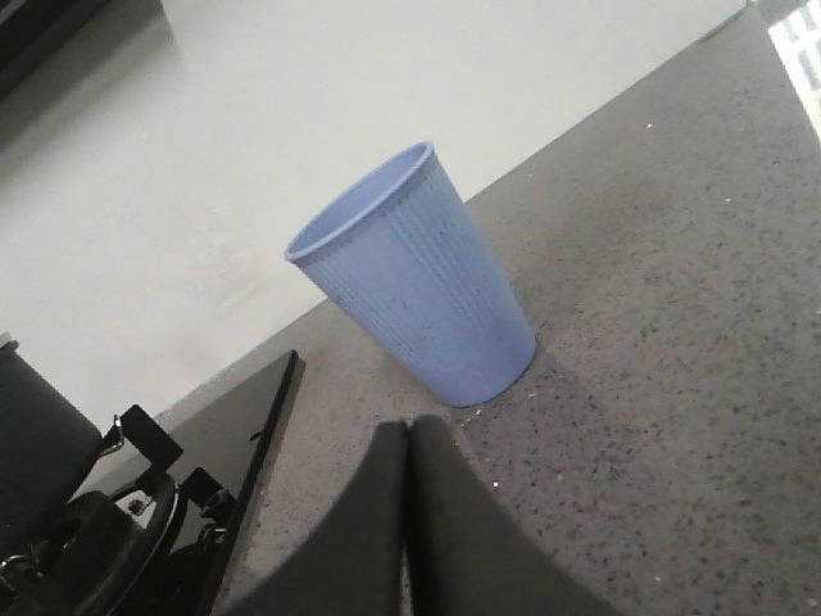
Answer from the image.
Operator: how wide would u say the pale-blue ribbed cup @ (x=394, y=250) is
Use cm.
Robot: Roughly 6.5 centimeters.
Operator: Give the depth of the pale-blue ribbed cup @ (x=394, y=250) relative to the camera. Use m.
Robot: 0.251 meters or so.
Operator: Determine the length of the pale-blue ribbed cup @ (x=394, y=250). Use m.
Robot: close to 0.128 meters
